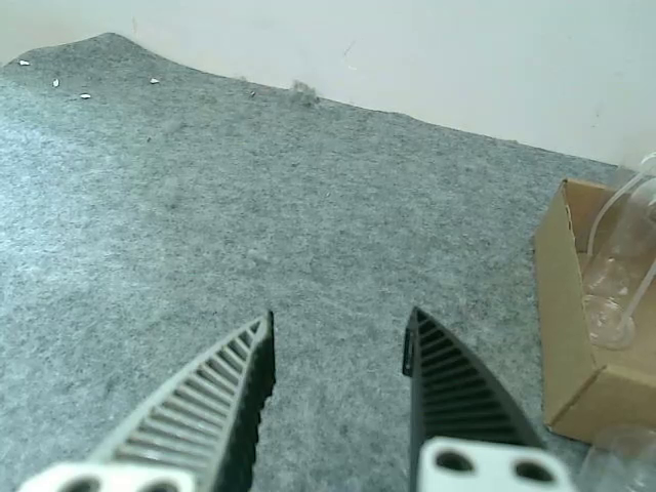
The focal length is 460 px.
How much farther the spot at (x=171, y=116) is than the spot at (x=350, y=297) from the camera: 15.7cm.
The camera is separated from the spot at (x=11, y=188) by 33.9cm.
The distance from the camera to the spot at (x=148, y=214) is 32.6cm.
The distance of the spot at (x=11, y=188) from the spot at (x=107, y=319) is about 16.2cm.
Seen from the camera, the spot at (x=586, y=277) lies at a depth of 30.4cm.
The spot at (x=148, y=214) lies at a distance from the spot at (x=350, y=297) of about 15.7cm.
